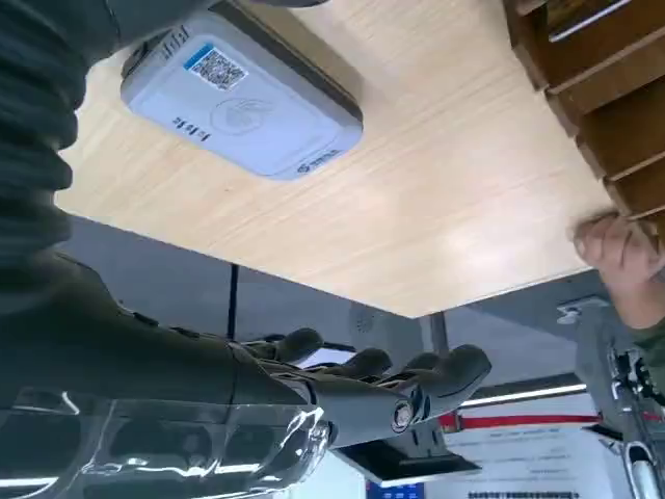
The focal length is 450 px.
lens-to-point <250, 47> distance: 22.8 cm
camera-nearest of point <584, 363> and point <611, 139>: Point <611, 139>
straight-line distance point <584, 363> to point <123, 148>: 371.8 cm
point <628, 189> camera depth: 19.2 cm
